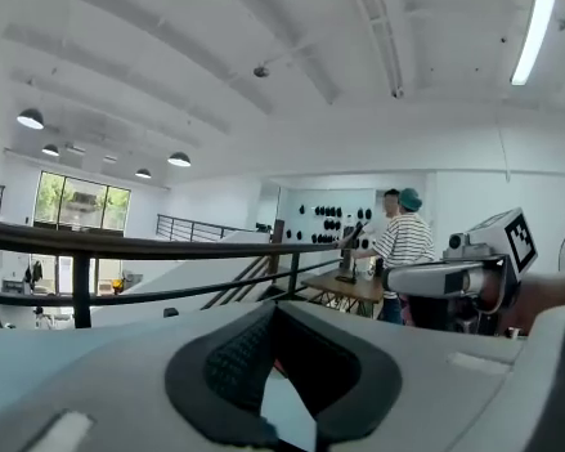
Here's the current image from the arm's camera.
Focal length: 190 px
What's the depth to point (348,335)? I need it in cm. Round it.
Close to 7 centimeters.
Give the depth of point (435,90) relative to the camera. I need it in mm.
Looks like 2232 millimeters.
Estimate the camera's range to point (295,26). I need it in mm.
About 1817 millimeters.
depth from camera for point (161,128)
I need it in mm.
That's 4275 millimeters.
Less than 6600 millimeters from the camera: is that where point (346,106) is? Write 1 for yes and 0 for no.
1
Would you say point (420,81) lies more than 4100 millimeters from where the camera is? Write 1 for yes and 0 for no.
0
